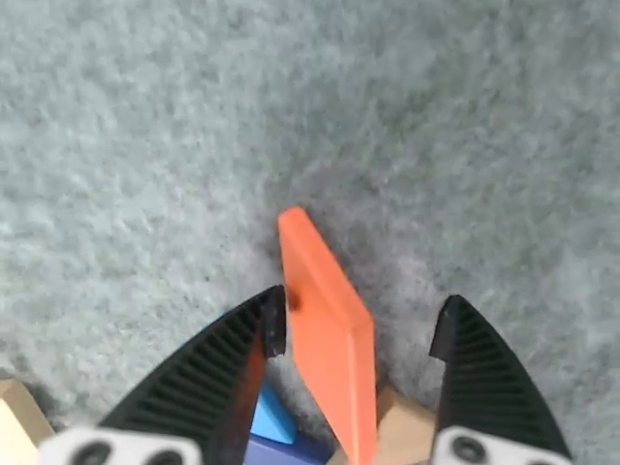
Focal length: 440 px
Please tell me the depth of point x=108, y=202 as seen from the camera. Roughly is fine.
12 centimetres
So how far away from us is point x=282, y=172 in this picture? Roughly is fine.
12 centimetres
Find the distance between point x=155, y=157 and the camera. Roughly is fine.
12 centimetres
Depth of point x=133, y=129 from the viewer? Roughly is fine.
11 centimetres
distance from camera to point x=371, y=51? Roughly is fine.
11 centimetres
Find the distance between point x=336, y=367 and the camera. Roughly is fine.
11 centimetres
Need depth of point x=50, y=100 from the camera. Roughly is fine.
11 centimetres
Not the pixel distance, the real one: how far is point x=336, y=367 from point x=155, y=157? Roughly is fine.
7 centimetres
